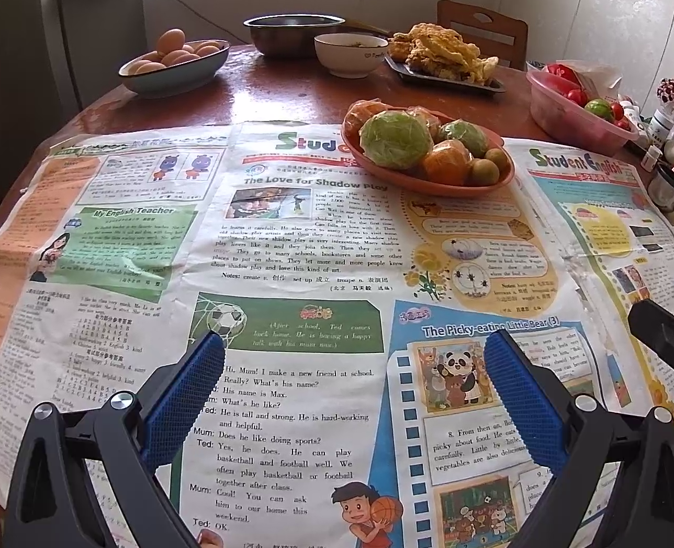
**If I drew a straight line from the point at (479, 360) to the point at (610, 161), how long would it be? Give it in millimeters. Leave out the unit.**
404

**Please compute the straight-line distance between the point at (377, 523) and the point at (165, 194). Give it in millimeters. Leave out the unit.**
265

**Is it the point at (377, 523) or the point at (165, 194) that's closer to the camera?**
point at (377, 523)

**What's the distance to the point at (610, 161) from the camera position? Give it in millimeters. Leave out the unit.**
317

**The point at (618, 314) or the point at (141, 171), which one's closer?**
point at (618, 314)

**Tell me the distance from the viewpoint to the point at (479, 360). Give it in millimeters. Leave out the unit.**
163

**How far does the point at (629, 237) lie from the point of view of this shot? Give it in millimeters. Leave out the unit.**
241

